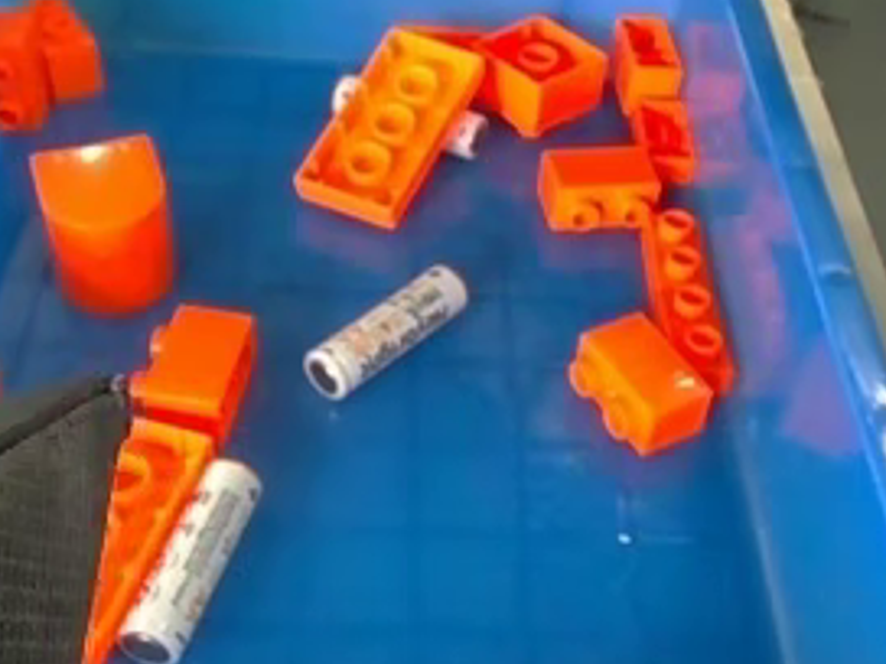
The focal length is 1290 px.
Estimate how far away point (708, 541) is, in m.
0.282
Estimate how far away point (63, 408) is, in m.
0.089
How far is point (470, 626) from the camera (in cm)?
26.5
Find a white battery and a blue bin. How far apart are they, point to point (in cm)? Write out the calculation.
White battery: at (161, 626), depth ~ 24.6 cm
Blue bin: at (457, 561), depth ~ 27.7 cm
Offset across the image ~ 5.7 cm
Depth offset = 27.7 - 24.6 = 3.1 cm
Total distance = sqrt(offset across the image**2 + depth offset**2) = sqrt(5.7**2 + 3.1**2) = 6.5 cm
